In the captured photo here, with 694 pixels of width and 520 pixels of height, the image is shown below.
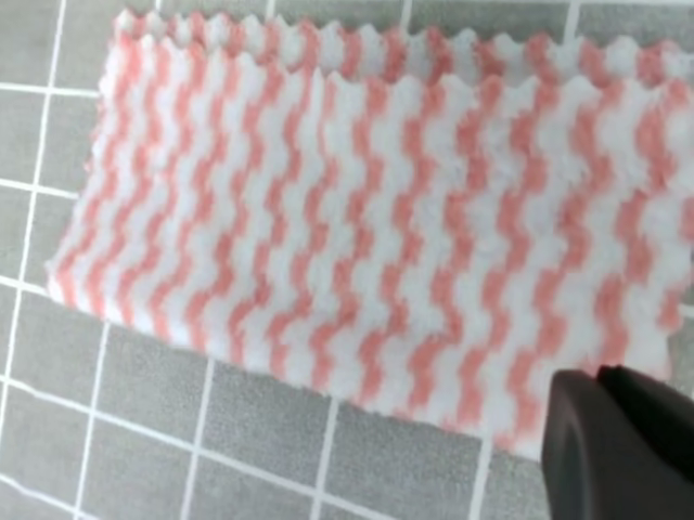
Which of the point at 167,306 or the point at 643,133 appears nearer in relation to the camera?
the point at 643,133

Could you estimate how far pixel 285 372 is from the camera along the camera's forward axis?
0.204 meters

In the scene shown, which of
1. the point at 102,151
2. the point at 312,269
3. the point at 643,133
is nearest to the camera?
the point at 643,133

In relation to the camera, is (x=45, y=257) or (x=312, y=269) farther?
(x=45, y=257)

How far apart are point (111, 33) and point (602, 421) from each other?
23.7cm

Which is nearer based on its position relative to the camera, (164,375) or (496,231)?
(496,231)

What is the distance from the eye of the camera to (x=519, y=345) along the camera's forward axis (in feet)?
0.605

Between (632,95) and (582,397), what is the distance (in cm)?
11.4

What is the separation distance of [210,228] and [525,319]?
108 mm

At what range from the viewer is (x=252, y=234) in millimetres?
221

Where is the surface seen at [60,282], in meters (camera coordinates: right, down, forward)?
(-0.098, 0.001, 0.237)

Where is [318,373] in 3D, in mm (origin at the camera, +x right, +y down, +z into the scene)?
(-5, 28, 201)

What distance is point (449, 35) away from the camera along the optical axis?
200mm

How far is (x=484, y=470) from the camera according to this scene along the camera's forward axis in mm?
192

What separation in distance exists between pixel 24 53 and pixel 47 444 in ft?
0.527

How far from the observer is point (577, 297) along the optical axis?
0.588 ft

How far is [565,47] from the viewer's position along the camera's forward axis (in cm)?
18.5

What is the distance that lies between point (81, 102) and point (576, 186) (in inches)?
7.44

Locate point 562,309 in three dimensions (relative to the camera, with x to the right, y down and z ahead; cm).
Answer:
(6.2, 0.8, 18.1)

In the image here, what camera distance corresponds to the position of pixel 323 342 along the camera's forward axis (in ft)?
0.668

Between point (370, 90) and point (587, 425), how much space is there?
0.481 feet

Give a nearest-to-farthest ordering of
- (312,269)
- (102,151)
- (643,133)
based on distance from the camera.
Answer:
(643,133), (312,269), (102,151)

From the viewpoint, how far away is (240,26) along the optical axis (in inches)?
9.12
